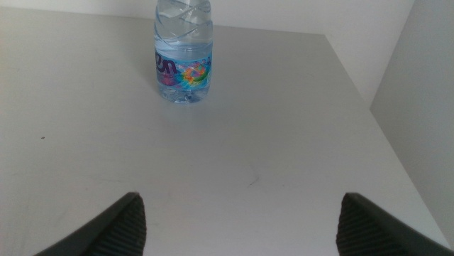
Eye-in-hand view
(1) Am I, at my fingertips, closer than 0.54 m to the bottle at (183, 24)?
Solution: Yes
